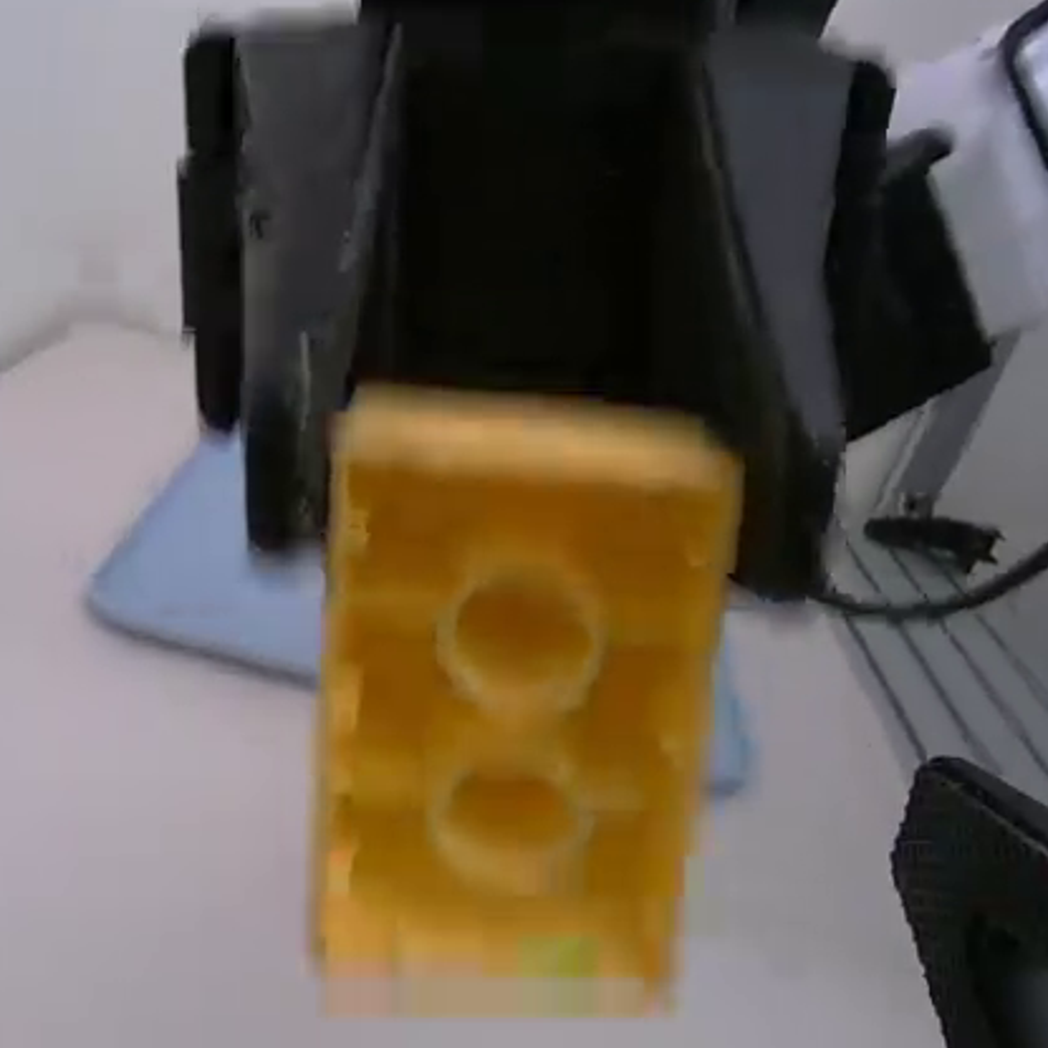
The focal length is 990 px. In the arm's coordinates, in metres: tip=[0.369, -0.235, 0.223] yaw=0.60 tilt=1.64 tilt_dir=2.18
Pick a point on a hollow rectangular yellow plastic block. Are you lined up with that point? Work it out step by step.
Hollow rectangular yellow plastic block: at (534, 546)
Spot straight below the gripper: (428, 819)
Gap right in the image: about 0.002 m
Gap up in the image: about -0.006 m, ignoring height (the point only appears above the landing spot because of the viewpoint)
Image right, in the arm's axes = (cos(yaw), sin(yaw)) = (cos(0.60), sin(0.60)) = (0.825, 0.565)
Image up, in the arm's axes = (-sin(yaw), cos(yaw)) = (-0.565, 0.825)
Move = gap right * image right + gap up * image up = 0.002 * (0.825, 0.565) + (-0.006) * (-0.565, 0.825) = (0.005, -0.004) m
Target = tip + move = (0.369, -0.235) + (0.005, -0.004) = (0.374, -0.239) m
Length of the move = sqrt(0.005^2 + (-0.004)^2) = 0.006 m
Lined up (within 0.02 m)? 0.006 < 0.02, so yes
